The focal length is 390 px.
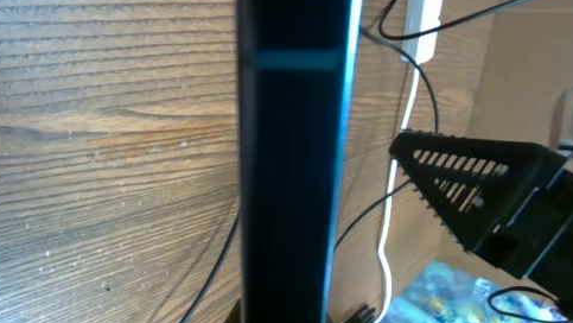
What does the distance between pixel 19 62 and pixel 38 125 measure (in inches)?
1.31

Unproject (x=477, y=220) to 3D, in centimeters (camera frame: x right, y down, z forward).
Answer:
(10.4, 3.2, 21.4)

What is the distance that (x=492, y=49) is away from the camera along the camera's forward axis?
0.87 m

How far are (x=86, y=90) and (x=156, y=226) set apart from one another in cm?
10.9

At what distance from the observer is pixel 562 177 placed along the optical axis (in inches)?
8.49

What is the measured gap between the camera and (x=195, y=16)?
266 millimetres

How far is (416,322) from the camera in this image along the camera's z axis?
3.495ft

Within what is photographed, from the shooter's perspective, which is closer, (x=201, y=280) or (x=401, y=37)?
(x=201, y=280)

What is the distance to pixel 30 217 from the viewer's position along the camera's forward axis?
0.21 m

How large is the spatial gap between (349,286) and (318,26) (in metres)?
0.60

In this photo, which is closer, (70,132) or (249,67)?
(249,67)

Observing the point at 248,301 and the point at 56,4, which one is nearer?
the point at 248,301

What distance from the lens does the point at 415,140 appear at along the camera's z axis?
24.4 cm

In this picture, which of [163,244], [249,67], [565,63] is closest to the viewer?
[249,67]

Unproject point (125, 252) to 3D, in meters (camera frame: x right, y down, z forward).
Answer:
(-0.115, 0.064, 0.265)

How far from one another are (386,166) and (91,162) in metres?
0.44

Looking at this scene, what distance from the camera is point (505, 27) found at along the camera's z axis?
0.85 meters

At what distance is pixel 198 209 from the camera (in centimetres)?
31.0

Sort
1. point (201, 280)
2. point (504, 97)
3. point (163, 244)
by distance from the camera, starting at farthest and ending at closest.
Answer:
point (504, 97) > point (201, 280) > point (163, 244)

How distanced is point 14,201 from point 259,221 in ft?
0.70

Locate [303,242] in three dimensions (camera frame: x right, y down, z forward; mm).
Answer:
(2, 10, 48)

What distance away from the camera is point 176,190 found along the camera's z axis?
0.29 meters

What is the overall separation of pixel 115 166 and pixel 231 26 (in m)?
0.13
